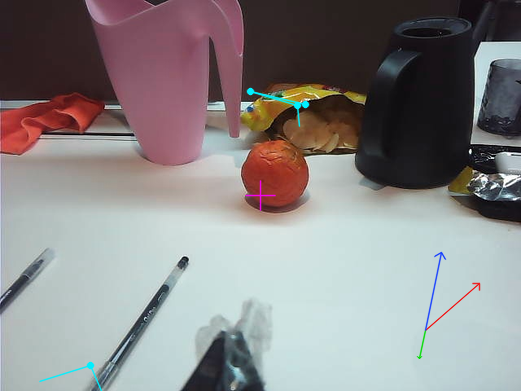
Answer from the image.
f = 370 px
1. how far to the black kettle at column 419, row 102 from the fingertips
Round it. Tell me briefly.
The distance separating the black kettle at column 419, row 102 from the fingertips is 37 centimeters.
